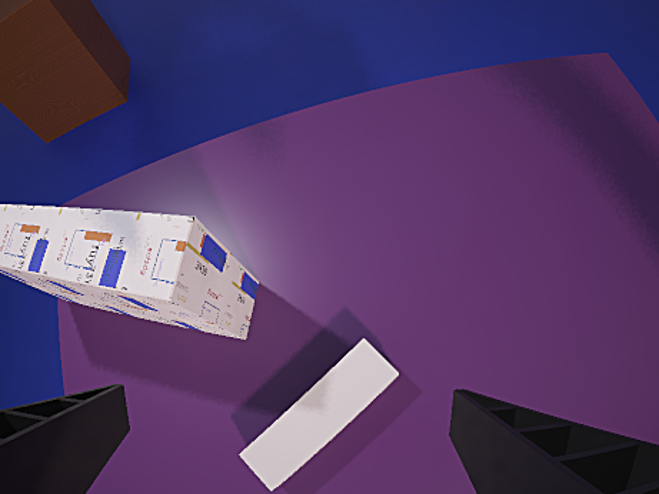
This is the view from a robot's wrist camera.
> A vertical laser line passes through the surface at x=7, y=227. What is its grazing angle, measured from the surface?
90 degrees
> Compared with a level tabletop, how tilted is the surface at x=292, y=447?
0 degrees
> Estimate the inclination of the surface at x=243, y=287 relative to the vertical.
0 degrees
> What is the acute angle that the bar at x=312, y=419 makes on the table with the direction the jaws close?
43 degrees
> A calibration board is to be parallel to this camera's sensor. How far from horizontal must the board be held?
23 degrees
